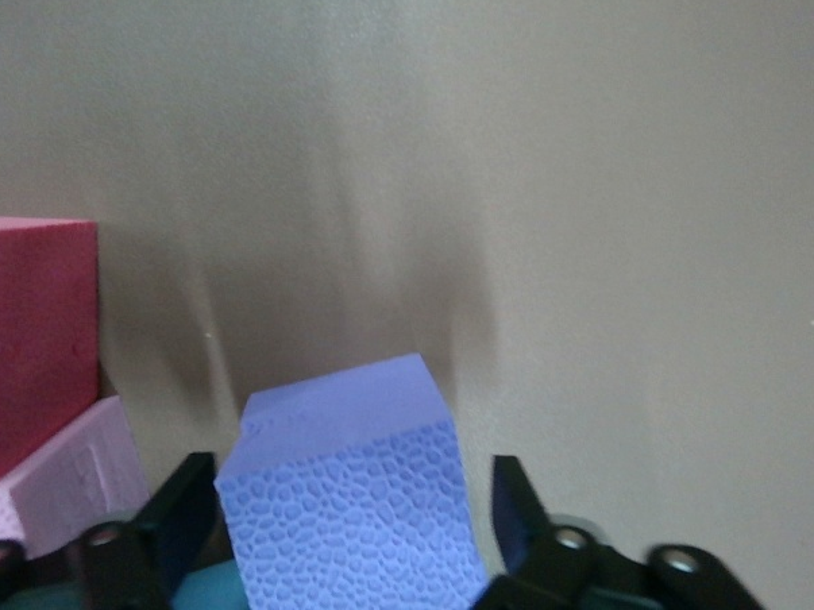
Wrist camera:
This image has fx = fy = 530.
With pixel columns counted from the left edge, is the centre column minus the red block near (18, 347)'s column positive or negative? Answer in JSON.
=> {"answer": "positive"}
If the wrist camera were rolled a full turn about its viewing axis before the shot, which side of the red block near (18, 347) would the purple block near (348, 504) appear on, right or left? Answer in JSON.
=> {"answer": "right"}
Suppose the gripper picks items starting from the bottom of the frame and working up. Which of the purple block near (348, 504) or the red block near (18, 347) does it pick second? Answer in JSON.
=> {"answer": "the red block"}
